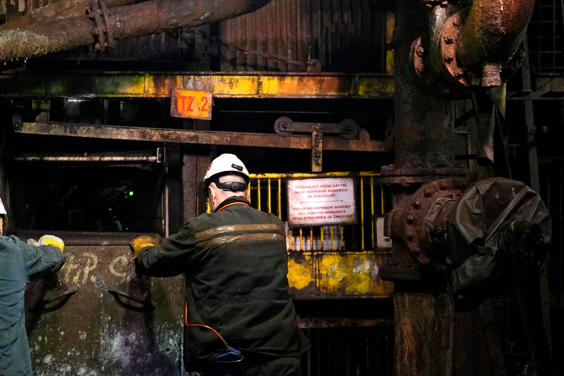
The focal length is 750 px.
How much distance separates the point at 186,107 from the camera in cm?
636

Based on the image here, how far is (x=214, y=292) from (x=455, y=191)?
165 centimetres

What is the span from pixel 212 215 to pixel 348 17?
3070 millimetres

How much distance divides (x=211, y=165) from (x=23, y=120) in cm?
169

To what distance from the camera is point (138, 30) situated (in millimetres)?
5579

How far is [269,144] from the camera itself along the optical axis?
6.62 metres

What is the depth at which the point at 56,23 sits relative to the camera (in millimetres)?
5472

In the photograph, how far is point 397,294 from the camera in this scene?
5.21m

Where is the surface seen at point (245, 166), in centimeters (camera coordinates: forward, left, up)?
(707, 36, 20)

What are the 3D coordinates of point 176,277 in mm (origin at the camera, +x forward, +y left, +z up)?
(5670, 809, -683)

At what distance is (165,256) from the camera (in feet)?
15.6

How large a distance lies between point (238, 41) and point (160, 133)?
45.7 inches

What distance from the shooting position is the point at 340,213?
6790 millimetres

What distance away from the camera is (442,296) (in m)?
5.09

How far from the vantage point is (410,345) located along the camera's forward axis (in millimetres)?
5120

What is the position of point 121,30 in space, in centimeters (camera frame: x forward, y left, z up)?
(552, 120, 117)

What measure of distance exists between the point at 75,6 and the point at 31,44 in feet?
2.05
